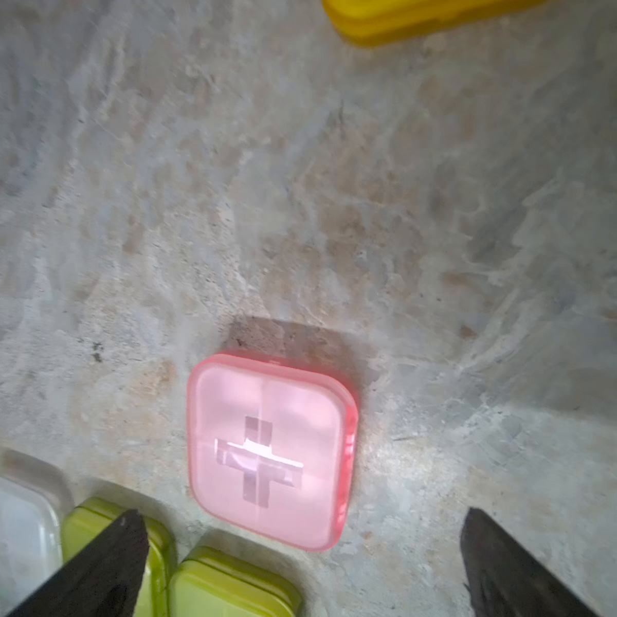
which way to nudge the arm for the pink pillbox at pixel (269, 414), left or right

left

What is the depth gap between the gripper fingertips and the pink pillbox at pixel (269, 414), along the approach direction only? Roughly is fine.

0.05 m

